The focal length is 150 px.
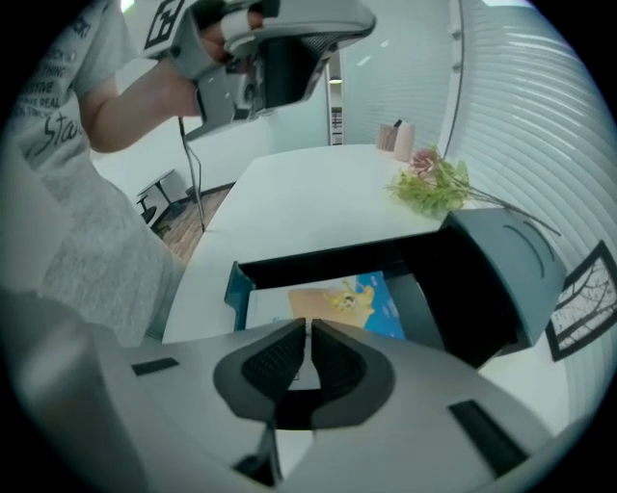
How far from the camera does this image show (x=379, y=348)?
0.210 feet

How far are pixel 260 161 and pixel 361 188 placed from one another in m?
0.44

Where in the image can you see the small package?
[341, 298]

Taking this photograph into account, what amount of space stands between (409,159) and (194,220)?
244.8 centimetres

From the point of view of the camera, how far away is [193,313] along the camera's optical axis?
15.2 centimetres

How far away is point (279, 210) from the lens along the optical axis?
27.0 centimetres

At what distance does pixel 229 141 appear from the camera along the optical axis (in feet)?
5.36

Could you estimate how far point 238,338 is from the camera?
0.229 feet

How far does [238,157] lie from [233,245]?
7.441ft

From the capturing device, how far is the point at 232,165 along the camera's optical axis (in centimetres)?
188.8

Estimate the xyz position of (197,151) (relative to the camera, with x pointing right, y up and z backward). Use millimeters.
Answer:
(-1727, 1455, -1646)

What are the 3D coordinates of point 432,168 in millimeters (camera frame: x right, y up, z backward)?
(224, 144, -199)

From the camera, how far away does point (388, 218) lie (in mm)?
224

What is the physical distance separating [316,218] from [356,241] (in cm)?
8.0

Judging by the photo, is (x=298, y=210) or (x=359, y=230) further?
(x=298, y=210)

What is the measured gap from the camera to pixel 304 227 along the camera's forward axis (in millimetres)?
229

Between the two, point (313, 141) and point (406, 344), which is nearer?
point (406, 344)

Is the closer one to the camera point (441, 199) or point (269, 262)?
point (269, 262)
